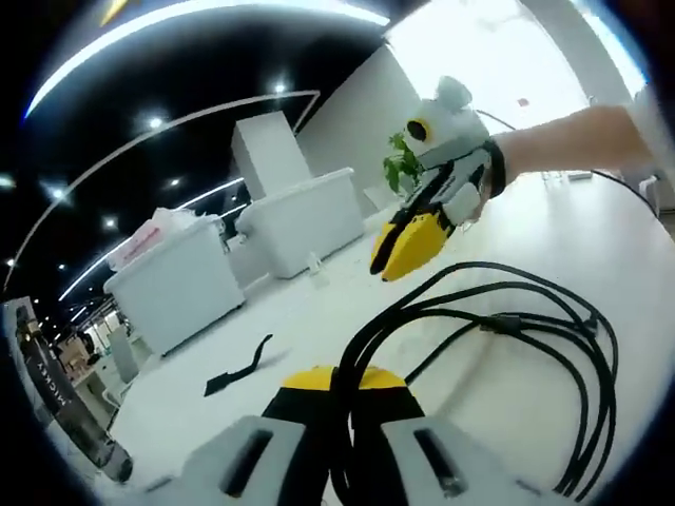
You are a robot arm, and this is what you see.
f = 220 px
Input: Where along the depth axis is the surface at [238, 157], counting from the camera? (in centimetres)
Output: Approximately 278.8 cm
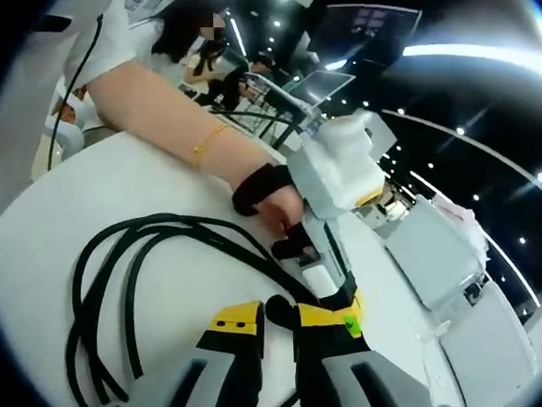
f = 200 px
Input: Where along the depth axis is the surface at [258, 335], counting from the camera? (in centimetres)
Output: Approximately 7.6 cm
